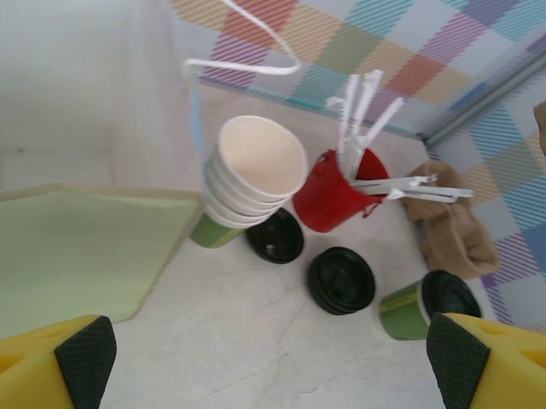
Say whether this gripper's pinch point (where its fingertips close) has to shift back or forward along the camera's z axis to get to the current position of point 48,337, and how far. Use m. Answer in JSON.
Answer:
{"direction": "back", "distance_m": 0.017}

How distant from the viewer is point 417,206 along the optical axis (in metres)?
0.613

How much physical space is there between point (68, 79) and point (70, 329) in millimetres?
307

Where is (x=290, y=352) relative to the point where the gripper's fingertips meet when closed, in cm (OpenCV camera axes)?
(2.7, 14.6, 31.8)

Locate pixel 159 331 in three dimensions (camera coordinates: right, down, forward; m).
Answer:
(-0.115, 0.134, 0.353)

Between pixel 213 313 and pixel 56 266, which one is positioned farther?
pixel 213 313

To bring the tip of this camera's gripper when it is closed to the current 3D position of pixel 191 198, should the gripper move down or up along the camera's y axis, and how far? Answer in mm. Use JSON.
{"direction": "up", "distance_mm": 38}

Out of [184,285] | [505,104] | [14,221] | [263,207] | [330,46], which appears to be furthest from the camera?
[505,104]

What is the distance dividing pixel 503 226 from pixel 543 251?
0.282 ft

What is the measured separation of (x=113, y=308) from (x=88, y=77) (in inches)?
8.45

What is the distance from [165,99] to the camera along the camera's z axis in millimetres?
201

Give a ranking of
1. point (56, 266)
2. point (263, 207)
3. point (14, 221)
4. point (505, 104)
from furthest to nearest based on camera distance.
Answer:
point (505, 104) > point (263, 207) > point (56, 266) > point (14, 221)

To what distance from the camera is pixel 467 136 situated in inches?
31.25

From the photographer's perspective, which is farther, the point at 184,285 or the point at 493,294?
the point at 493,294

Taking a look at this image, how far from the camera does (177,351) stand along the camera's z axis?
352mm

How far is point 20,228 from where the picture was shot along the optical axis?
0.408ft

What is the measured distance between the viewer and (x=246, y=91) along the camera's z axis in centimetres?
61.9

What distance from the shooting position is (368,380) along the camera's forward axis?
443 millimetres

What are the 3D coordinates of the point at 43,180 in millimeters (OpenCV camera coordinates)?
(-249, -28, 367)

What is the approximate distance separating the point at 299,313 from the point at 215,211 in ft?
0.662

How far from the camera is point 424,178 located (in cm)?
36.0

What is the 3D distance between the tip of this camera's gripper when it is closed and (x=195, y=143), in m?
0.098

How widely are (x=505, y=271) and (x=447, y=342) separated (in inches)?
30.42

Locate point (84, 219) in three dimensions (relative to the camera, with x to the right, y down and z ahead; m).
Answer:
(-0.073, 0.005, 0.131)

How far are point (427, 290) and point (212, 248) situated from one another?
0.893ft

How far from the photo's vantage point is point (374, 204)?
46.9cm

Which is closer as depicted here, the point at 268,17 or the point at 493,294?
the point at 268,17
